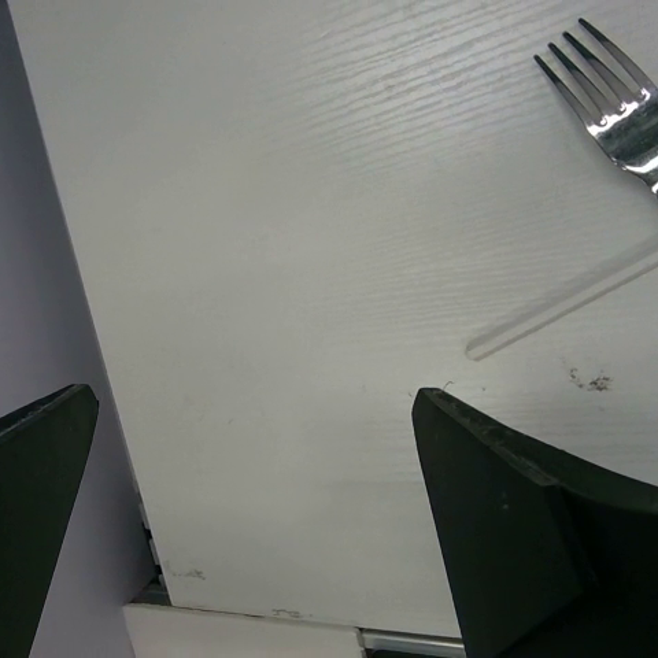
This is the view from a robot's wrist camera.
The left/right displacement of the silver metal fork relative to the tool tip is 14.6 cm right.
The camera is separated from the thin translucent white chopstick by 23.5 cm.
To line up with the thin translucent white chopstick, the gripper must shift right.
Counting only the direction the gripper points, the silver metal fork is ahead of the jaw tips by 11.5 cm.
